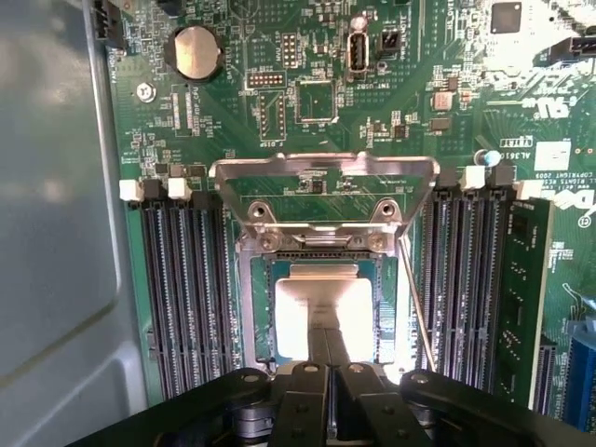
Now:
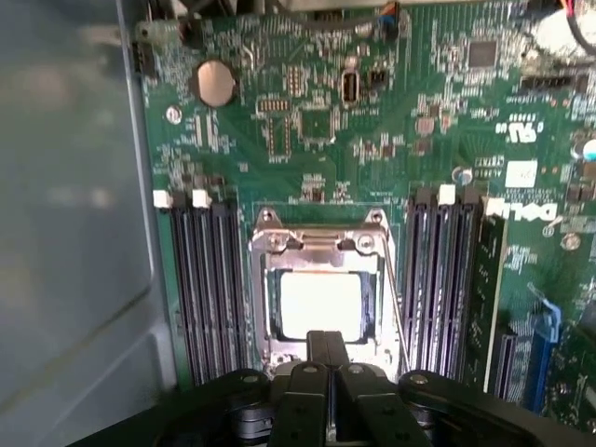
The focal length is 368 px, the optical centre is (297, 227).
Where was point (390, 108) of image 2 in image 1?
[402, 81]
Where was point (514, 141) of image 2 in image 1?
[544, 117]
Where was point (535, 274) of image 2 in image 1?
[571, 272]
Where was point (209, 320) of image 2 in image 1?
[189, 340]
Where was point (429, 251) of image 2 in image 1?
[451, 248]
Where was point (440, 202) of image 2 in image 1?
[467, 186]
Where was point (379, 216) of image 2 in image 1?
[390, 208]
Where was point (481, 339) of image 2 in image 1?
[520, 350]
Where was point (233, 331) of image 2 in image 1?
[218, 352]
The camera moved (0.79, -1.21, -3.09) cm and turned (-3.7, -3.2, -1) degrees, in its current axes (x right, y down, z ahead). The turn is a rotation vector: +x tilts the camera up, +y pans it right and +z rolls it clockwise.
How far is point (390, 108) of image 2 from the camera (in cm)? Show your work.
Same point in image 1: (402, 81)
Lens distortion: small
Corrected for the turn = (402, 81) rotated by (3.7, 3.2, 1) degrees = (431, 52)
Disparity in y = 52 - 108 = -56 px
Pixels from centre = 52 - 227 = -175 px
Depth = (focal length * move down - pixels from centre * move ahead) / disparity = (368 * (-1.21) - (-175) * (-3.09)) / (-56) = (-445.28 - 540.75) / (-56) = -986.03 / (-56) = 17.6 cm
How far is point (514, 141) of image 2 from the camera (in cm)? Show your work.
Same point in image 1: (544, 117)
Lens distortion: small
Corrected for the turn = (544, 117) rotated by (3.7, 3.2, 1) degrees = (583, 90)
Disparity in x = 583 - 514 = 69 px
Pixels from centre = 583 - 297 = 286 px
Depth = (focal length * move right - pixels from centre * move ahead) / disparity = (368 * 0.79 - 286 * (-3.09)) / 69 = (290.72 - (-883.74)) / 69 = 1174.46 / 69 = 17.0 cm
